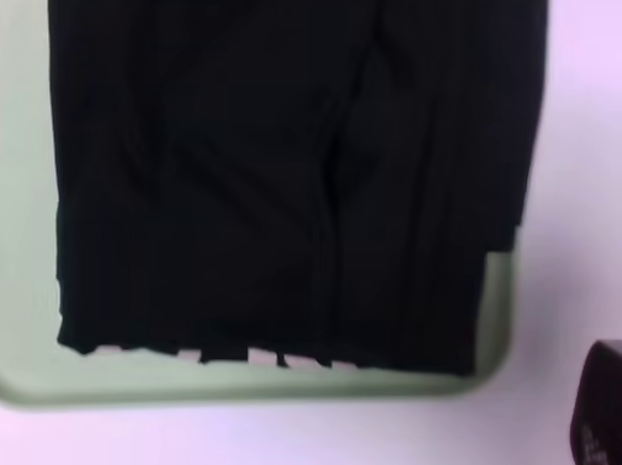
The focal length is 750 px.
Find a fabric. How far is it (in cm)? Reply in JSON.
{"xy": [297, 107], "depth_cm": 35.1}
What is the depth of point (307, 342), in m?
0.368
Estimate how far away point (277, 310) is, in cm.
36.3
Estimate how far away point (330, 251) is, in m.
0.359
